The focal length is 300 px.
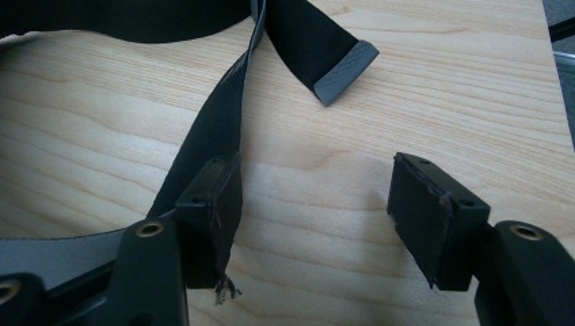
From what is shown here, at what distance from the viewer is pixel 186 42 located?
0.511 ft

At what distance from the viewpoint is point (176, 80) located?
14.2cm

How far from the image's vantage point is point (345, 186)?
11.4 centimetres

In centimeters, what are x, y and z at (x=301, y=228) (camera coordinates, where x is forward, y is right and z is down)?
(10.6, 0.5, 2.4)

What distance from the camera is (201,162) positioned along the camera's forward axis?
9.7cm

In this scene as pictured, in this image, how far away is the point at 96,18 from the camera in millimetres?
152

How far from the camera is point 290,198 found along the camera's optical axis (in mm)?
112

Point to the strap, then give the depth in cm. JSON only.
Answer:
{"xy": [219, 129], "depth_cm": 10.2}

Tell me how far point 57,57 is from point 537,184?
0.747 feet

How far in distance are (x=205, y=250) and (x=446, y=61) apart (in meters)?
0.147

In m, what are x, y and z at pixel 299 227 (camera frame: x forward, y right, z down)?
(0.106, 0.004, 0.023)

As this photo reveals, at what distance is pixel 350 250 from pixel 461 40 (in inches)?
5.17

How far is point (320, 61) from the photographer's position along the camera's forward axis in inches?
5.20

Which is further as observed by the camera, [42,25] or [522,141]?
[42,25]

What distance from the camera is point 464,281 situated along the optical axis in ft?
0.230

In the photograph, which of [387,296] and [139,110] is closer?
[387,296]

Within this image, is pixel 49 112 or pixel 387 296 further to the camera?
pixel 49 112

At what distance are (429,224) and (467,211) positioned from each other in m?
0.011
